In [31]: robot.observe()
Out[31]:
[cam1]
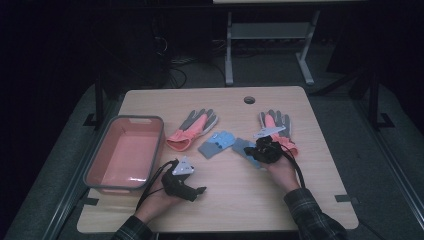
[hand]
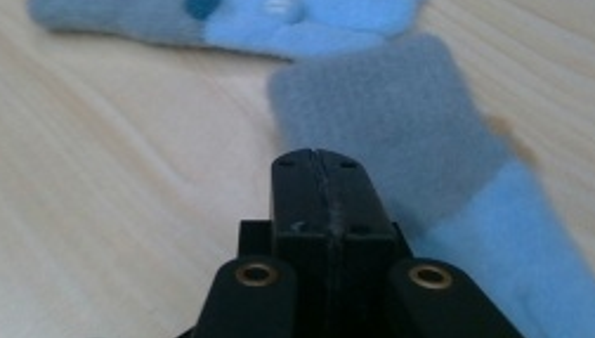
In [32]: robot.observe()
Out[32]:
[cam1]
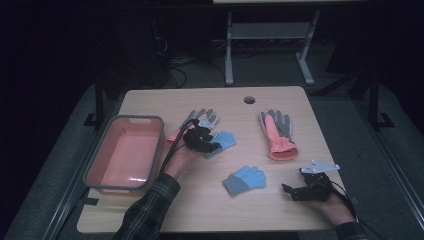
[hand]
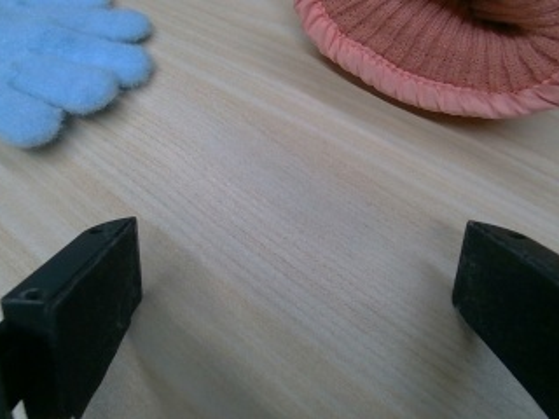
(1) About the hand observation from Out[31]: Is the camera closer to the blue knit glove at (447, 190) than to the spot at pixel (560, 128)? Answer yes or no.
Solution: yes
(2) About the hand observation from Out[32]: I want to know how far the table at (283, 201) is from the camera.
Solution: The distance between the lens and the table at (283, 201) is 4.6 inches.
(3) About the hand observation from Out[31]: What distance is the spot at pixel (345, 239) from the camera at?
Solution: The camera's distance to the spot at pixel (345, 239) comes out to 3.0 inches.
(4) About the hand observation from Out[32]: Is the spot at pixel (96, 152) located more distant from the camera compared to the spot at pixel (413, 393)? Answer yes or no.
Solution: yes
